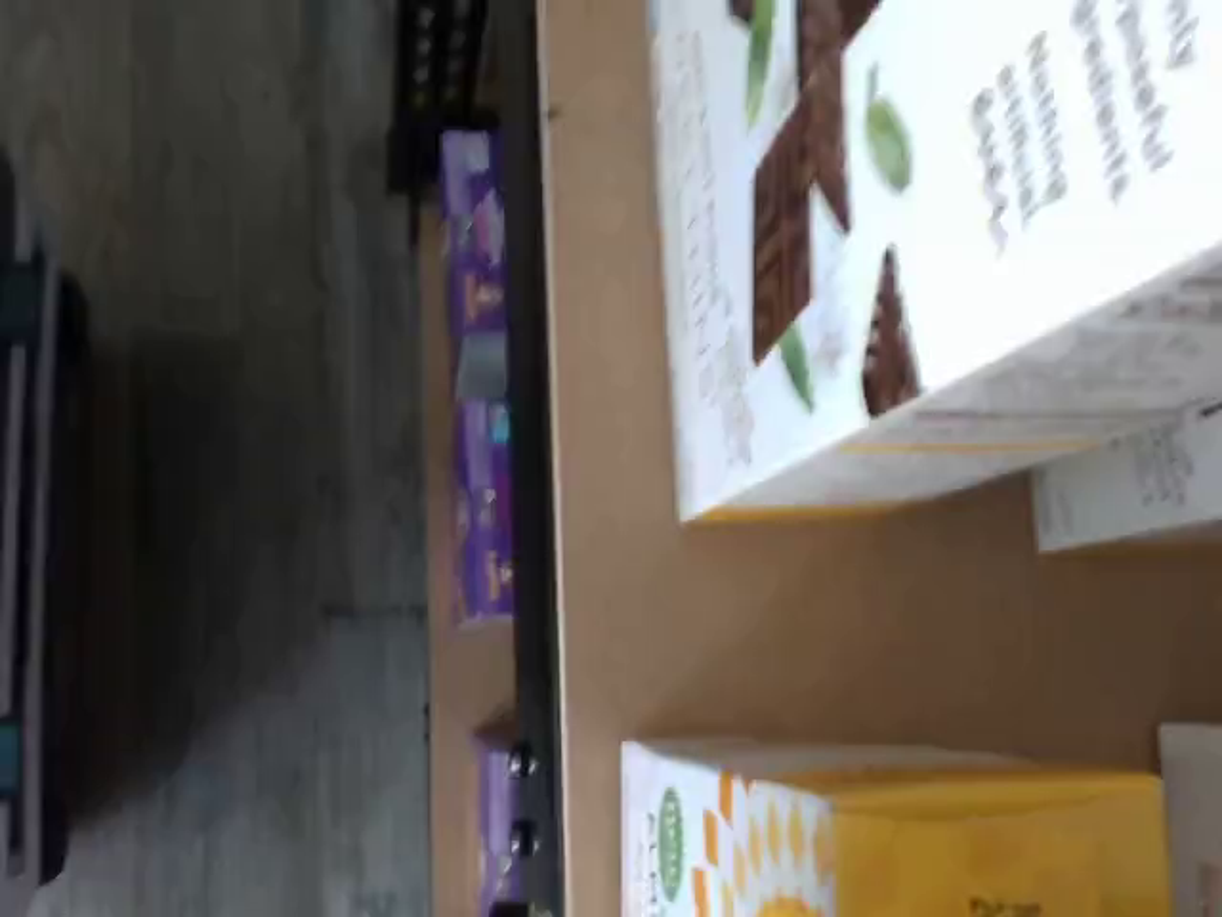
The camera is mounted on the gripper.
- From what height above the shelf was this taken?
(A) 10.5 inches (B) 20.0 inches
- (A) 10.5 inches
